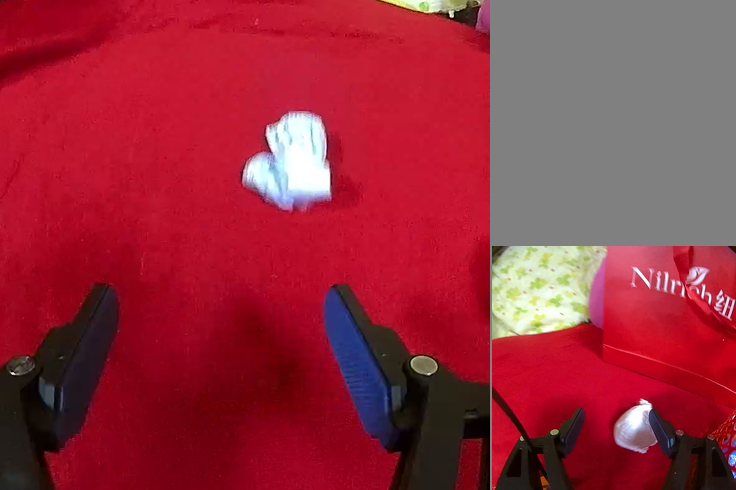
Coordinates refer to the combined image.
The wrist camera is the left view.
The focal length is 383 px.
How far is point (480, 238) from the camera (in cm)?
21.7
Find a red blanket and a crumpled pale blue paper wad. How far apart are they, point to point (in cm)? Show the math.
Red blanket: at (95, 169), depth ≈ 26.3 cm
Crumpled pale blue paper wad: at (291, 162), depth ≈ 24.2 cm
Offset across the image ≈ 13.4 cm
Depth offset = 26.3 − 24.2 = 2.1 cm
Total distance = √(offset across the image² + depth offset²) = √(13.4² + 2.1²) = 13.6 cm
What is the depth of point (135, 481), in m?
0.127
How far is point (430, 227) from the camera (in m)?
0.226
